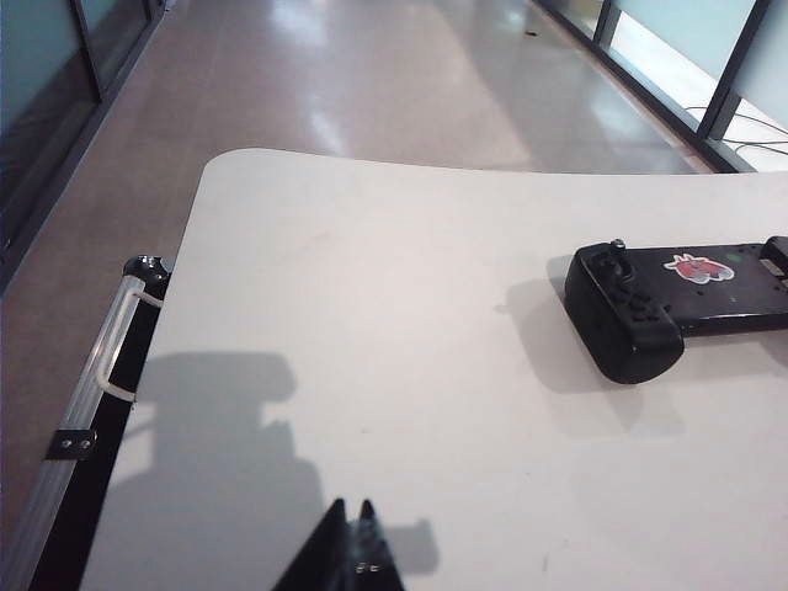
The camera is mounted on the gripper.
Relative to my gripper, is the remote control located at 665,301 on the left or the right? Right.
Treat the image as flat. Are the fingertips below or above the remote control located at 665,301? In the image, the fingertips are below the remote control located at 665,301.
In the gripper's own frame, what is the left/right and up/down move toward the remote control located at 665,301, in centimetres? The gripper should go 18.8 cm right and 11.2 cm down.
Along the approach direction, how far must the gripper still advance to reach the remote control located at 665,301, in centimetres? About 27.6 cm, forward only.
